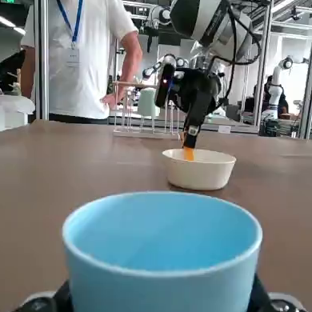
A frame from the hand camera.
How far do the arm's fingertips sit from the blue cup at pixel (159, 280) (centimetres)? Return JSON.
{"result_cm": 7.6}

